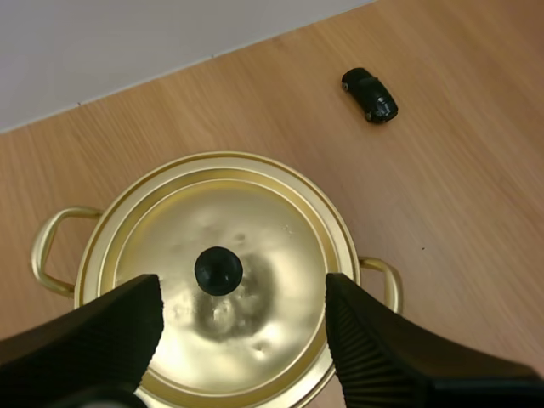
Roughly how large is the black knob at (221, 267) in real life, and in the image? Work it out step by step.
True size ≈ 2.5 cm
Opposite edges: (201, 288), (235, 254)
Apparent size = sqrt((235 - 201)^2 + (288 - 254)^2) = 48 px
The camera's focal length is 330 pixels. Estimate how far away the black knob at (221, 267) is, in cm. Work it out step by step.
Distance from the camera = focal length * true size / apparent size = 330 * 2.5 / 48 = 17.2 cm
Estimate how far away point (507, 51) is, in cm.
37.6
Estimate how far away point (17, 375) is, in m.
0.060
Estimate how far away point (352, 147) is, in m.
0.321
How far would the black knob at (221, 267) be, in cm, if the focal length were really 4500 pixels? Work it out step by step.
Distance from the camera = focal length * true size / apparent size = 4500 * 2.5 / 48 = 234.4 cm
